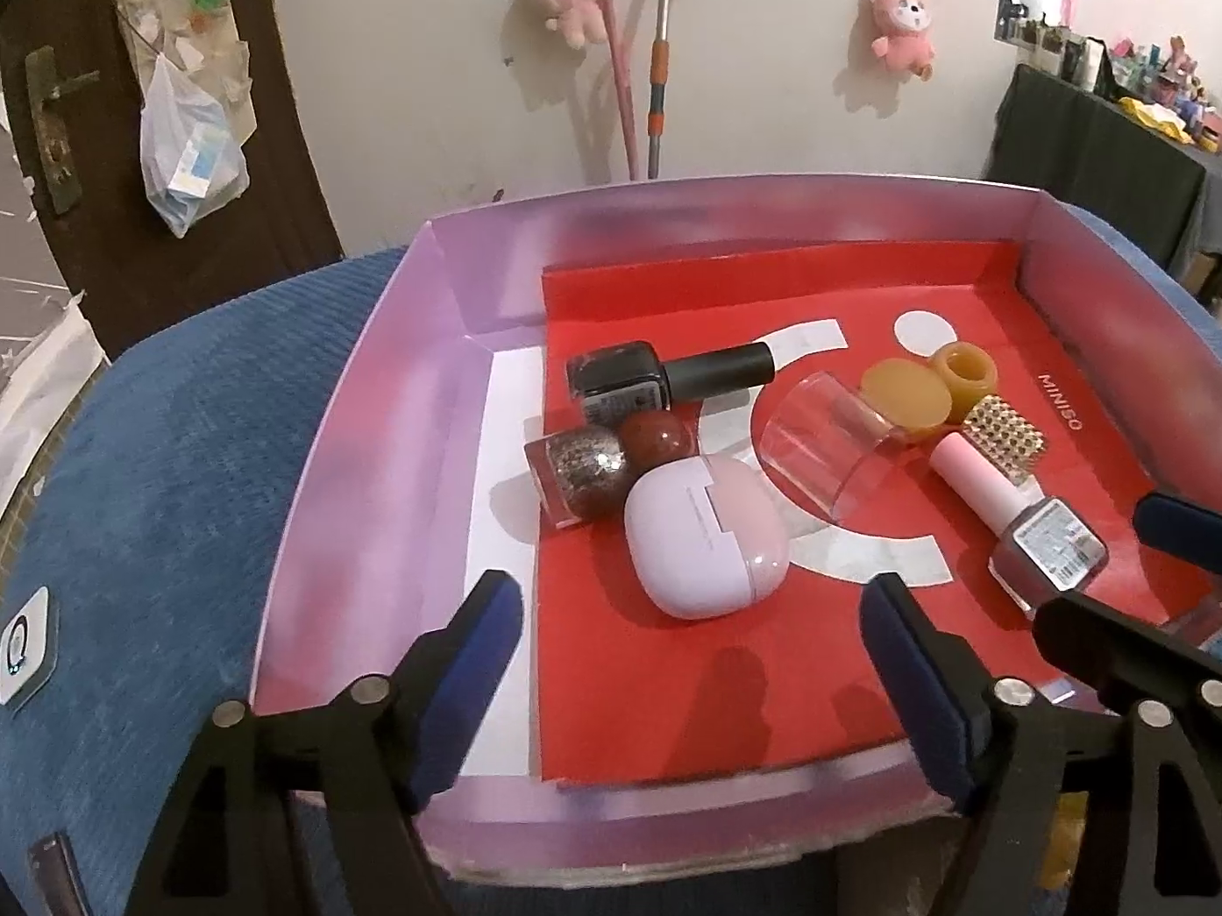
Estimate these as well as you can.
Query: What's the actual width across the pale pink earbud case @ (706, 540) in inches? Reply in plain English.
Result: The width of the pale pink earbud case @ (706, 540) is 1.8 inches.
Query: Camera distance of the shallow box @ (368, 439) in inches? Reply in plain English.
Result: The depth at the shallow box @ (368, 439) is 5.9 inches.
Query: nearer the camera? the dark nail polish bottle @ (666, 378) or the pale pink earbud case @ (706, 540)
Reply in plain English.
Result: The nearer to the camera, of the dark nail polish bottle @ (666, 378) and the pale pink earbud case @ (706, 540), is the pale pink earbud case.
